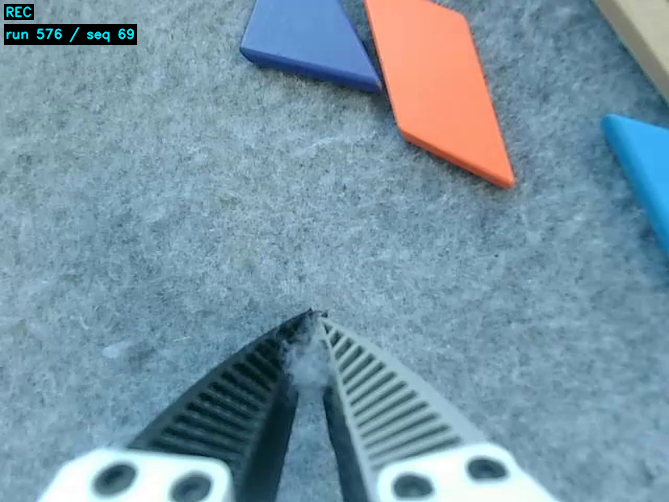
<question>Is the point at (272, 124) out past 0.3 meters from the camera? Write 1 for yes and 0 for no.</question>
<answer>0</answer>
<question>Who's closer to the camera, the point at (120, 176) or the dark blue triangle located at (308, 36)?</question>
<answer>The dark blue triangle located at (308, 36).</answer>
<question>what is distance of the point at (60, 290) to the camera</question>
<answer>Around 0.169 meters.</answer>
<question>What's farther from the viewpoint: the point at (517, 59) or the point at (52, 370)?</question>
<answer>The point at (52, 370).</answer>
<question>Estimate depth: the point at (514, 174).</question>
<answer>Around 0.129 meters.</answer>
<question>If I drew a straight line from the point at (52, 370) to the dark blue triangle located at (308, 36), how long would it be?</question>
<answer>Around 0.142 meters.</answer>
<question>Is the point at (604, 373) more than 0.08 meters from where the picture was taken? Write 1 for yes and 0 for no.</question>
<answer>1</answer>
